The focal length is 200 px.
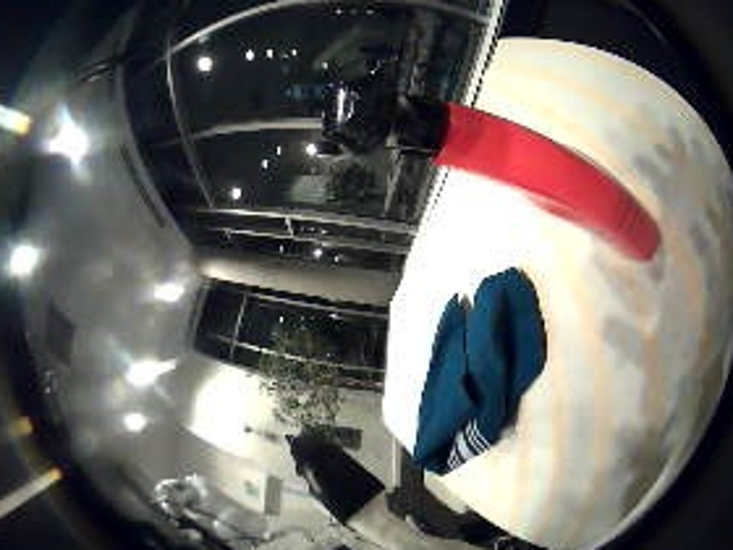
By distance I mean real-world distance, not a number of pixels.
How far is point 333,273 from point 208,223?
2.52m

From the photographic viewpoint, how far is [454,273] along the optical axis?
1.746 ft

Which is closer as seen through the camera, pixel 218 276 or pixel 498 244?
pixel 498 244

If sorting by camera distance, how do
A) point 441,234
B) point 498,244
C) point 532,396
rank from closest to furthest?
1. point 532,396
2. point 498,244
3. point 441,234

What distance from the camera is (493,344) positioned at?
0.22 meters

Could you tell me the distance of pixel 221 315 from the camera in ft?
12.08

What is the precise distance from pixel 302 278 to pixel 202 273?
2.15 m

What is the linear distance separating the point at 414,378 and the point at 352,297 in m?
2.41

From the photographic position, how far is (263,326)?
3.71m

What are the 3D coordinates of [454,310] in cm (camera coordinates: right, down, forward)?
(19.6, 8.1, 41.8)

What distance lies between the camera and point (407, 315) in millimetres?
1024

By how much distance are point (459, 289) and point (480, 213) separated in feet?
0.66

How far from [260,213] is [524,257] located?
305.8 centimetres

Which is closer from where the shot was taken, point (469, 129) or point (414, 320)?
point (469, 129)

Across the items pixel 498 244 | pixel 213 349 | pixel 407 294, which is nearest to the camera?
pixel 498 244

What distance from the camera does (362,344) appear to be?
3.73 metres

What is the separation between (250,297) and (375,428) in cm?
347.1

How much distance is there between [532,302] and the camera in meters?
0.22

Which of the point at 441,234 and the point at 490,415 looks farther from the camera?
the point at 441,234

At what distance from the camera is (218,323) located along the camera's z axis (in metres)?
3.60

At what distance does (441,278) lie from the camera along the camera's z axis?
24.78 inches

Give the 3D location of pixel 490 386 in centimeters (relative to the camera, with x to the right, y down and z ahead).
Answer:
(15.9, 14.9, 21.0)

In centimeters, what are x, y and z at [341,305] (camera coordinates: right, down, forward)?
(-47.8, 57.7, 377.5)
